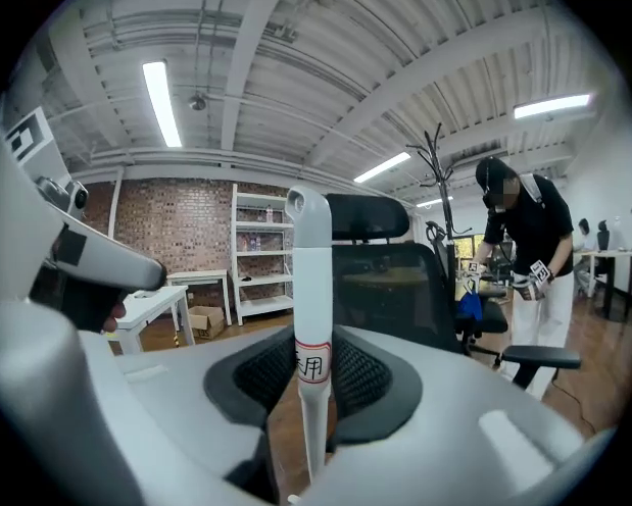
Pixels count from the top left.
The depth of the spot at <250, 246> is 2.1 m.
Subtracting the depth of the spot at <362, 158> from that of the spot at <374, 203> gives -2.4 m.
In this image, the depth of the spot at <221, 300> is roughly 2.3 m.
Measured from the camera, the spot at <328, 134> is 2.1 m away.
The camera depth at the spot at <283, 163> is 2.4 m.
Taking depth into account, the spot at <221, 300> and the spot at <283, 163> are 2.5 m apart.
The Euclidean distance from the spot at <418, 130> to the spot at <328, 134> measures 1.6 m.
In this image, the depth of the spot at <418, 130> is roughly 1.9 m.
